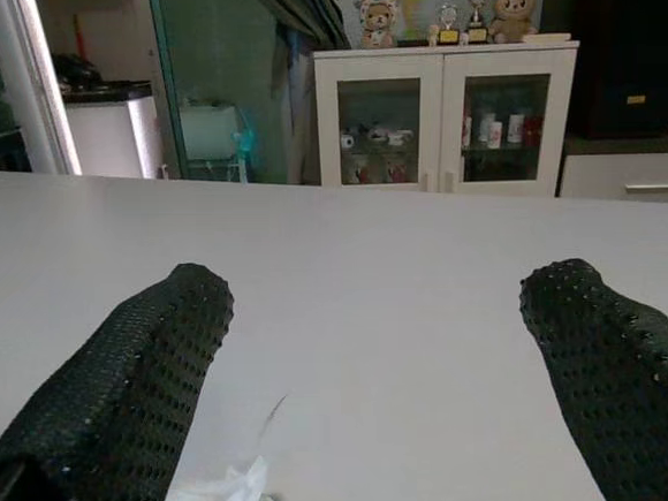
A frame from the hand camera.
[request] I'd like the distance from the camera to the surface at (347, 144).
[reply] 1171 mm
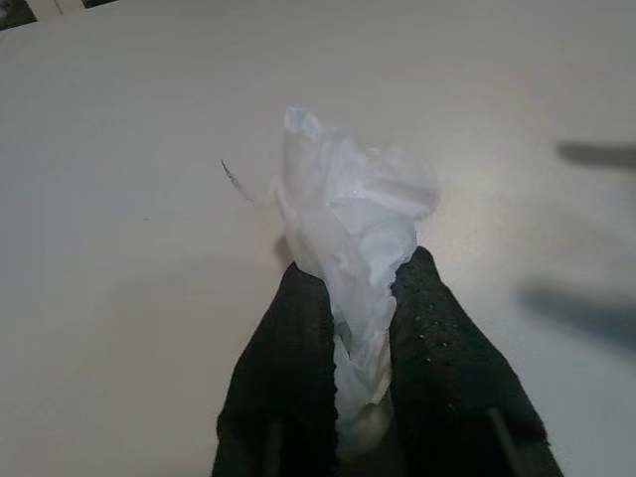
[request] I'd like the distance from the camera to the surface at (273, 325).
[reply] 66 mm
